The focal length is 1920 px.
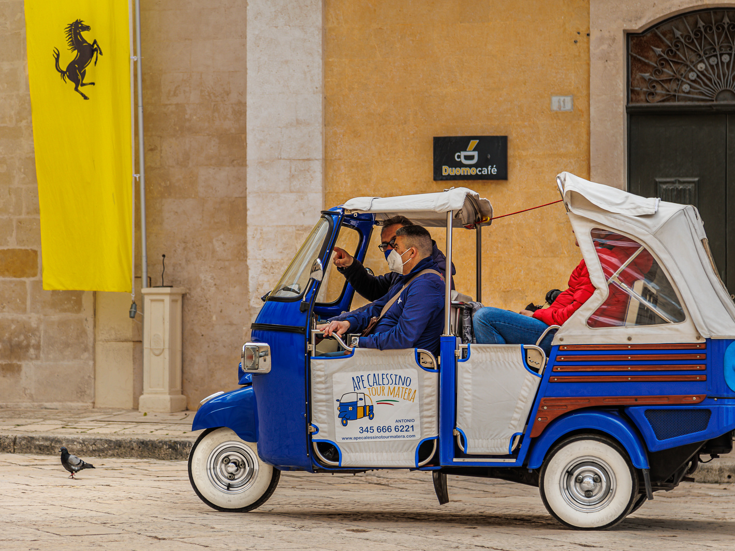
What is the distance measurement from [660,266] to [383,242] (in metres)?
2.54

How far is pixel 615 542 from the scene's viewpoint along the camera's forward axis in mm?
10102

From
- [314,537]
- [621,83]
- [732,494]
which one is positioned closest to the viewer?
[314,537]

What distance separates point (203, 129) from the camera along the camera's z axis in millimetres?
22371

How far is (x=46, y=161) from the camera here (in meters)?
22.1

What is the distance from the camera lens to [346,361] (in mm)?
11344

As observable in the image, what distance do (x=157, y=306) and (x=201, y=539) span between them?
11.8 m

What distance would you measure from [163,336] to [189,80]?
120 inches

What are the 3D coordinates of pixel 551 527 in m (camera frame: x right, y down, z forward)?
(1.08, 1.48, 11.25)

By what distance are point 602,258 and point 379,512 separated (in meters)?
2.49

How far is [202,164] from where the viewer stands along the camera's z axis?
22.4 meters

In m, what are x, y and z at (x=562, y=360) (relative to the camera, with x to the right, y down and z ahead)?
(1.11, 0.48, 10.88)

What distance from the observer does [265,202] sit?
21085 mm

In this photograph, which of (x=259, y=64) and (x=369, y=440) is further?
(x=259, y=64)

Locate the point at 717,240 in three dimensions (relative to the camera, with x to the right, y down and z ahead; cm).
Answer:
(360, -36, 1979)

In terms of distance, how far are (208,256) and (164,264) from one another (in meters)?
0.56

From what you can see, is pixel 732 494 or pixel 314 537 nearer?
pixel 314 537

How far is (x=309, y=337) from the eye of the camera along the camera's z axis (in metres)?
11.5

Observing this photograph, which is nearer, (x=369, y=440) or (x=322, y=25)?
(x=369, y=440)

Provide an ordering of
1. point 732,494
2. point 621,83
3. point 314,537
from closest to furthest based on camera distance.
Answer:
1. point 314,537
2. point 732,494
3. point 621,83

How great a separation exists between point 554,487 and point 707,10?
1015 cm

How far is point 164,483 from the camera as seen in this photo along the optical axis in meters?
14.8

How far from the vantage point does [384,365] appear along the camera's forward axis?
11.2 meters
